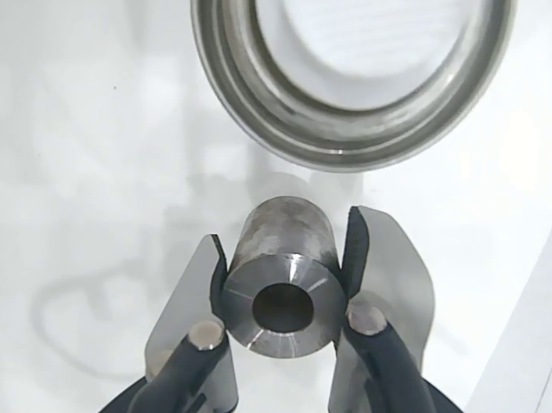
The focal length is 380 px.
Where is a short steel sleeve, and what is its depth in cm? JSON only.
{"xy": [282, 294], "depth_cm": 10.1}
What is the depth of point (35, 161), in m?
0.159
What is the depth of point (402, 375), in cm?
7.2
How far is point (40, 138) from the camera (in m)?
0.155
